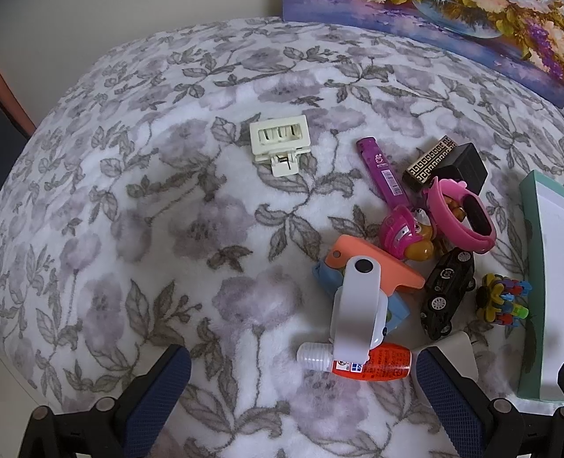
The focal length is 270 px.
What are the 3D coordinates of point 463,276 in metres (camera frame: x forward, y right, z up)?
(0.161, 0.130, -0.030)

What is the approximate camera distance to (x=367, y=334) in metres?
0.123

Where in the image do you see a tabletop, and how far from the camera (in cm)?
(129, 229), 23.5 cm

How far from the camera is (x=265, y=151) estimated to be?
228 millimetres

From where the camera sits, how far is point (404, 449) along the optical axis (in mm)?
132

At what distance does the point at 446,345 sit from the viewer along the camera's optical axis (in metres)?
0.144

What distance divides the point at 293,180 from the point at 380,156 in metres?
0.083

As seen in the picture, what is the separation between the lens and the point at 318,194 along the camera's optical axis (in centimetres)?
23.0

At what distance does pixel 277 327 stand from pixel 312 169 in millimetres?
140

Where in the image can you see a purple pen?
(381, 172)

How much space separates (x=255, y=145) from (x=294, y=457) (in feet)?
0.827

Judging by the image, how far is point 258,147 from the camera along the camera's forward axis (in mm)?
231

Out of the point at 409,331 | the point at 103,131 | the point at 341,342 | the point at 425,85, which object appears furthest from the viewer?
the point at 103,131

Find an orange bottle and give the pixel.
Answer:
(367,360)

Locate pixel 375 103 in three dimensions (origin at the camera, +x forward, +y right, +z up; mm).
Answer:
(278, 104, 149)

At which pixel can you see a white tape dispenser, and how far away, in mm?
(356, 304), 126 mm

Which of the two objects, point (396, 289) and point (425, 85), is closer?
point (396, 289)

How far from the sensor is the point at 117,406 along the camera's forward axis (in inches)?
2.33

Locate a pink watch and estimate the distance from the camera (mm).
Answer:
(463, 212), 186 mm

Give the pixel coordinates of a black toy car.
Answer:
(447, 291)

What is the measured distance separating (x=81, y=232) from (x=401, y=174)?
0.337 meters

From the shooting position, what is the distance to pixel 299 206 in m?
0.226

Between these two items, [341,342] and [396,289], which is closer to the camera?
[341,342]
